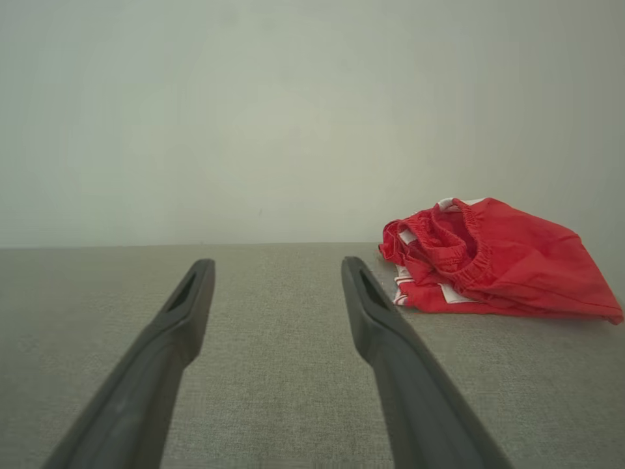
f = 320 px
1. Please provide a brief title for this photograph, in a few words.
Gripper Facing a Flat Surface
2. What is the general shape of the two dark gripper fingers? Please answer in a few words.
Long and narrow, with rounded tips
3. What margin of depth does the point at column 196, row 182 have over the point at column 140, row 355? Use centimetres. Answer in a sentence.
In this image, the point at column 196, row 182 is behind the point at column 140, row 355 by roughly 52.4 centimetres.
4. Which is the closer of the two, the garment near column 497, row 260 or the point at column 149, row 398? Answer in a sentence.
Of the garment near column 497, row 260 and the point at column 149, row 398, the shallower in depth is the point at column 149, row 398.
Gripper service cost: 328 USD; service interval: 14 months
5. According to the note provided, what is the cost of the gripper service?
The gripper service costs 328 USD.
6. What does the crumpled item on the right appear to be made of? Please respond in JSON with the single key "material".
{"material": "fabric"}
